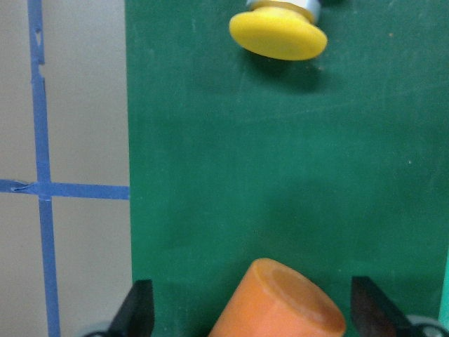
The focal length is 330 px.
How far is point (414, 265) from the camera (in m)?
0.154
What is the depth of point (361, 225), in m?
0.154
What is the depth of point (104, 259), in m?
0.243
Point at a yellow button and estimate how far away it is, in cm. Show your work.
Pixel: (271, 31)
Edges: (230, 24), (326, 41)
Apparent size = sqrt((326 - 230)^2 + (41 - 24)^2) = 97 px
Actual size ≈ 4.0 cm
Distance = focal length * actual size / apparent size = 330 * 4.0 / 97 = 13.6 cm
